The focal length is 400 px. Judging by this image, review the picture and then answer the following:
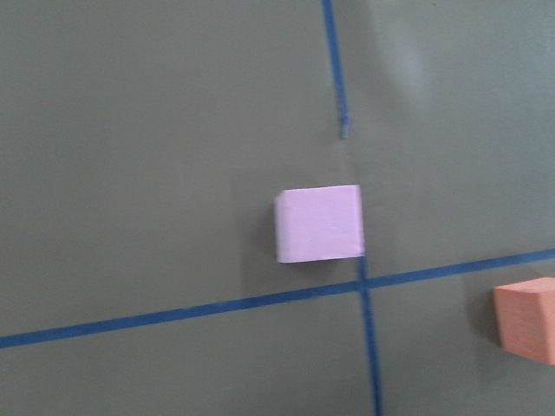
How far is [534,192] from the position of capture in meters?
0.41

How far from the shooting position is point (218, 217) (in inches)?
14.02

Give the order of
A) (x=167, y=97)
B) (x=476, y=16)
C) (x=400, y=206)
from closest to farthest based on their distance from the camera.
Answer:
(x=167, y=97), (x=400, y=206), (x=476, y=16)

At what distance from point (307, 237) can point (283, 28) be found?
0.22m

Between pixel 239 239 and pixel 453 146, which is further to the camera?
pixel 453 146

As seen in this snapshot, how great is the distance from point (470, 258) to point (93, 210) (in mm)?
350

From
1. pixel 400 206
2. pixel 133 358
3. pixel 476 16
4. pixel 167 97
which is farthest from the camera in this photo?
pixel 476 16

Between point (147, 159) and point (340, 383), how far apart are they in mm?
262

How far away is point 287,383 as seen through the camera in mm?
352

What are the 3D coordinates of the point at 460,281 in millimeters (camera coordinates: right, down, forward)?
(175, 69, 387)

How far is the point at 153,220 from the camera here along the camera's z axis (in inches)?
13.69

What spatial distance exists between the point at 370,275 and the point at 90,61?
31.5 centimetres

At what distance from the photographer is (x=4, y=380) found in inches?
12.52

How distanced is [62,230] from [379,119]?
0.30m

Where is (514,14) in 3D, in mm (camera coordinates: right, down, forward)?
(251, -207, 423)

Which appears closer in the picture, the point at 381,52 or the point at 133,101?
the point at 133,101

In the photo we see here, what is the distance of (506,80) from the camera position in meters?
0.41

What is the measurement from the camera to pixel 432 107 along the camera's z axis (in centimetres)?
39.9

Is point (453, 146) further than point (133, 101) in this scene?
Yes

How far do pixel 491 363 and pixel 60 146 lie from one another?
17.27 inches

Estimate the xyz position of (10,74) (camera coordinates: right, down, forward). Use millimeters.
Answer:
(-227, -115, 340)

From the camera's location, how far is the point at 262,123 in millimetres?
371

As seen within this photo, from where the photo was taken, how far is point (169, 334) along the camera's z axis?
34.1 centimetres
